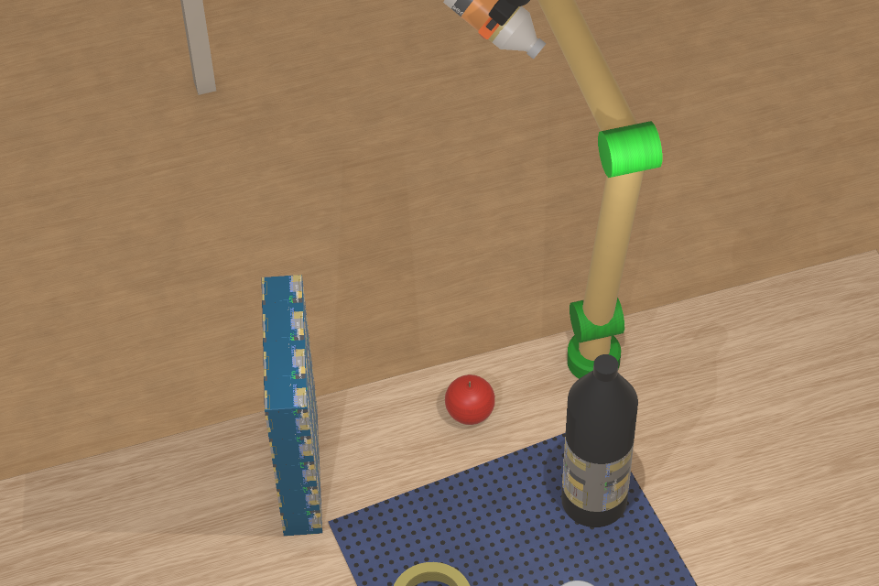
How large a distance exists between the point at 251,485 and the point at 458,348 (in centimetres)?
123.4

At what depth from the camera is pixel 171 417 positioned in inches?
149.13

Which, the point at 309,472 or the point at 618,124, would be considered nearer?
the point at 618,124

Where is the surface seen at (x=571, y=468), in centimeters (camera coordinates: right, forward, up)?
(17.0, 255.3, -22.5)

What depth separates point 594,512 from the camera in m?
2.605

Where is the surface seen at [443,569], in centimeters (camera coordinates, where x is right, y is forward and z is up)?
(0.5, 257.2, -35.8)

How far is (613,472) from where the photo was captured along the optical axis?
253.2cm

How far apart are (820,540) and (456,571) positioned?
485 mm

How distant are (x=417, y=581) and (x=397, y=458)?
0.653ft

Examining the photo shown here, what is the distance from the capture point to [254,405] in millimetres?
3802

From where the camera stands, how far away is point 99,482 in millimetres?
2694

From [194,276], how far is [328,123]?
1.587ft

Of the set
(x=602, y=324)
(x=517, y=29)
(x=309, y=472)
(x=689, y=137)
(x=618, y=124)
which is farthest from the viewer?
(x=689, y=137)

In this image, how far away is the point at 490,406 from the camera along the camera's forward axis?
270.8 cm

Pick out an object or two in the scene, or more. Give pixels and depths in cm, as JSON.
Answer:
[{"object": "bottle", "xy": [599, 445], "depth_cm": 247.8}]

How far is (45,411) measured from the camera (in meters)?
3.800

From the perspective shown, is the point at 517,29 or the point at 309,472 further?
the point at 517,29

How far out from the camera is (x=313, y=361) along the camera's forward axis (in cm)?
386.2
